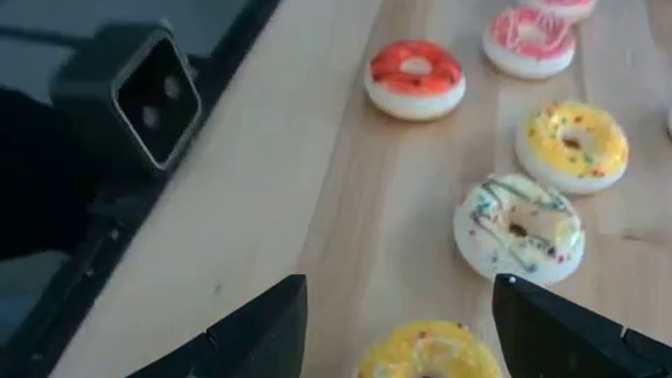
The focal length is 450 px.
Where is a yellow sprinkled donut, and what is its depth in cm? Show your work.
Position in the image: (571, 142)
Edges: (528, 123), (623, 171)
Apparent span = sqrt((623 - 528)**2 + (171 - 123)**2) = 106 px
Real span ~ 4.5 cm
Distance = focal length * real span / apparent span = 450 * 4.5 / 106 = 19.1 cm
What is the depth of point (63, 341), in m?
0.15
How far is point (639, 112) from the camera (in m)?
0.23
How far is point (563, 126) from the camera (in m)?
0.20
